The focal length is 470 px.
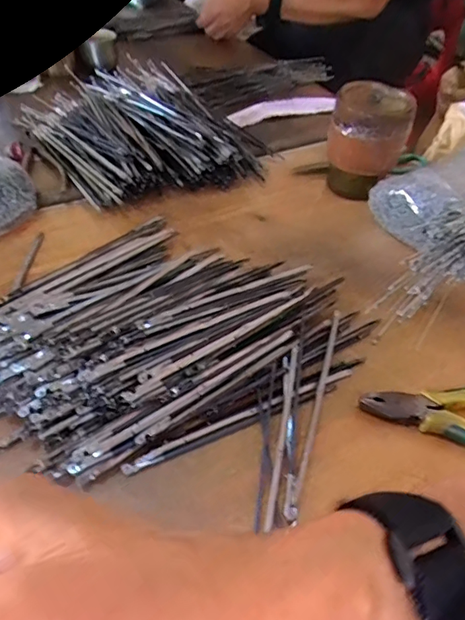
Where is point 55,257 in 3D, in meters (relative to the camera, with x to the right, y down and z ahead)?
(-0.174, -0.052, 0.463)

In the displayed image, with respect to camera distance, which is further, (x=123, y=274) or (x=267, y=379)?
(x=123, y=274)

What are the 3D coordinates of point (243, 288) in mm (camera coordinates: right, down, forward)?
(9, -18, 400)

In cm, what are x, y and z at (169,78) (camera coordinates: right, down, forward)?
(-8.9, -32.6, 66.5)

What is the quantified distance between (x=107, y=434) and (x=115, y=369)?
1.69 inches

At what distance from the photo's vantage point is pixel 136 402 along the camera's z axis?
323 mm

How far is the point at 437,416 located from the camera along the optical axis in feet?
1.119

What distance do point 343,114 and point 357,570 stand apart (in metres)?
0.490

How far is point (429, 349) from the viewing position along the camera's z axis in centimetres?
40.4

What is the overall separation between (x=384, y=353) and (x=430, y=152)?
369mm

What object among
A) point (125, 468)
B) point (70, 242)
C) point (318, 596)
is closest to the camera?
point (318, 596)

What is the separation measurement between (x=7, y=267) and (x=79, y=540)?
397 millimetres

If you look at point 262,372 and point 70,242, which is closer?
point 262,372

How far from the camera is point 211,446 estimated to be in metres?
0.334

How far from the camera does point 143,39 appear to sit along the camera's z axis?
90.4cm

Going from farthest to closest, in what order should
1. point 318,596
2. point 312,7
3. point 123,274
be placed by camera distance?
point 312,7 → point 123,274 → point 318,596

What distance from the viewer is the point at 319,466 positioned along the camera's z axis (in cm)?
32.9

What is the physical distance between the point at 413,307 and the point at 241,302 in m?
0.149

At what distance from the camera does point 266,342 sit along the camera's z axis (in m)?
0.383

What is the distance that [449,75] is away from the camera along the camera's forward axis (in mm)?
1708

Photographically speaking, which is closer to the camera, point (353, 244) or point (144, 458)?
point (144, 458)

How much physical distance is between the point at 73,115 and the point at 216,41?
1.667ft

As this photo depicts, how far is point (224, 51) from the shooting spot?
936 millimetres
